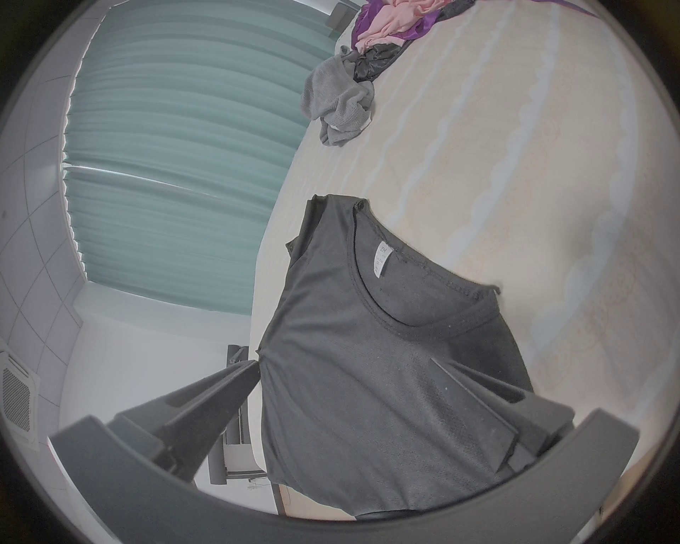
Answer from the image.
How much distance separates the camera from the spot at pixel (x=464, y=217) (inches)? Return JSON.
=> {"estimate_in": 4.4}
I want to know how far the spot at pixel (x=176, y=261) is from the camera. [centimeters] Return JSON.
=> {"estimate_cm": 160.1}
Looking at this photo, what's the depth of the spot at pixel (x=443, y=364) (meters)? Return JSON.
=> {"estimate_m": 0.076}
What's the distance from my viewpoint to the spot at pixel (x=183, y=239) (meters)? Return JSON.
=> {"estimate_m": 1.484}
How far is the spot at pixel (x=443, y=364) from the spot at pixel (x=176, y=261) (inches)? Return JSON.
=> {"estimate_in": 94.5}
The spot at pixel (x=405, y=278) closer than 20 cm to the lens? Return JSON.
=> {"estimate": true}
